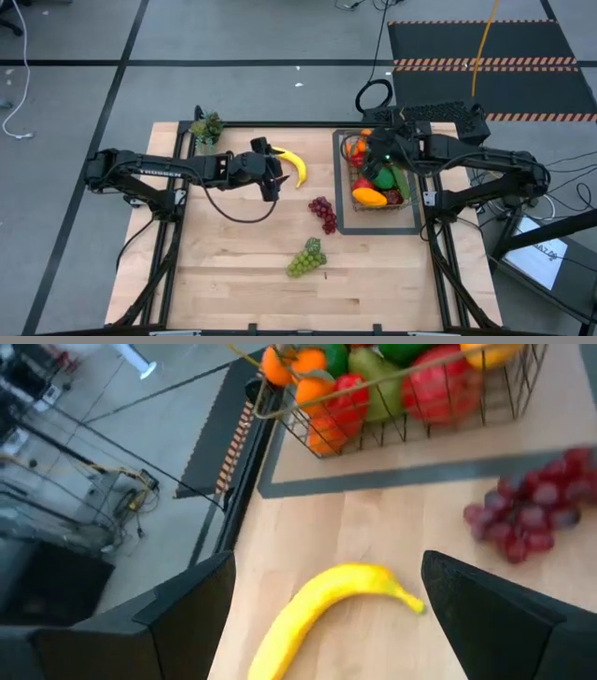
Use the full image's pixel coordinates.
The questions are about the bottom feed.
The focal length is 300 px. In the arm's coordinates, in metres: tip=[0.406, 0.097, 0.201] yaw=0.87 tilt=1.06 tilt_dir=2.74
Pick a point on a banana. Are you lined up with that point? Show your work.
Banana: pixel (312, 599)
Spot straight below the gripper: (423, 663)
Error right in the image: about -0.086 m
Error up in the image: about 0.061 m
Image right, in the arm's axes = (cos(yaw), sin(yaw)) = (cos(0.87), sin(0.87)) = (0.645, 0.764)
Image up, in the arm's axes = (-sin(yaw), cos(yaw)) = (-0.764, 0.645)
Move = error right * image right + error up * image up = -0.086 * (0.645, 0.764) + 0.061 * (-0.764, 0.645) = (-0.102, -0.026) m
New position = tip + move = (0.406, 0.097) + (-0.102, -0.026) = (0.304, 0.071) m
Length of the move = sqrt((-0.102)^2 + (-0.026)^2) = 0.105 m
Lined up (within 0.02 m)? 0.105 >= 0.02, so no
